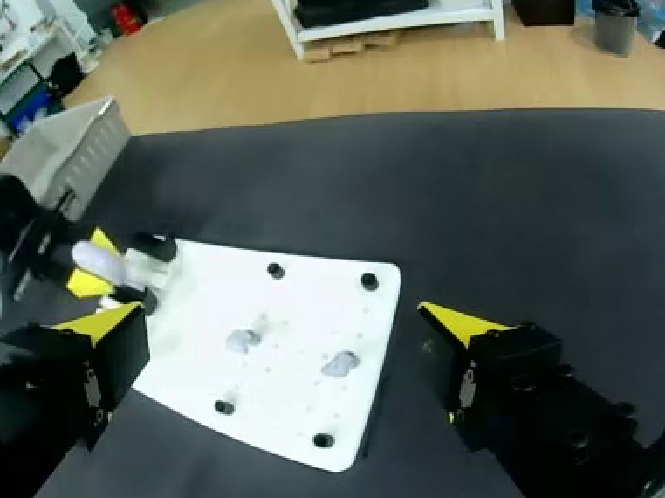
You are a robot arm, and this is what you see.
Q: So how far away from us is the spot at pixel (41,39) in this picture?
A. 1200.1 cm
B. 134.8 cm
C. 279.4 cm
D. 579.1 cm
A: C
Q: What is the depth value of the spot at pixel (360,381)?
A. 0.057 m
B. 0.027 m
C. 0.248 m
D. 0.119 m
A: C
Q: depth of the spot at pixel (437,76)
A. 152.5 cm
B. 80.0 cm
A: A
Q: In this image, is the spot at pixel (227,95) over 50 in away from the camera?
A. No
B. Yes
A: B
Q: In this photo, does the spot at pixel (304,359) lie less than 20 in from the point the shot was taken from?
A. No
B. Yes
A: B
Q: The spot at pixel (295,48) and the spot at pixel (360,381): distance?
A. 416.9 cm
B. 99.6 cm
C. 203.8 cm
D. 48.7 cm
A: C
